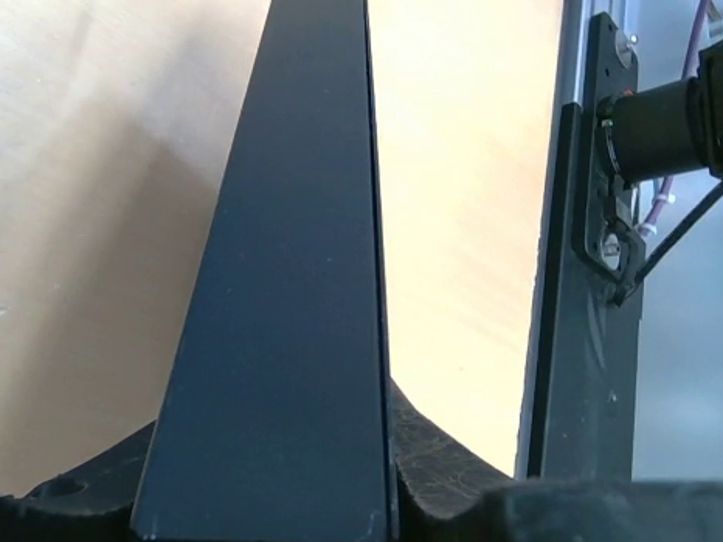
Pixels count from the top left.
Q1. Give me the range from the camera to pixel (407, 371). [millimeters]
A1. About 277 mm from the camera.

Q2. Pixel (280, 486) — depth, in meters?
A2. 0.068 m or so.

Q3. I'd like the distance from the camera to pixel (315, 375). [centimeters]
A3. Pixel (315, 375) sits about 8.1 cm away.

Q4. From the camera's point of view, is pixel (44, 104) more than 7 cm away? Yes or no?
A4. Yes.

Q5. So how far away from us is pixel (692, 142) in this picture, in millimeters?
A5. Around 399 mm.

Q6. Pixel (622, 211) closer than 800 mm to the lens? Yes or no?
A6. Yes.

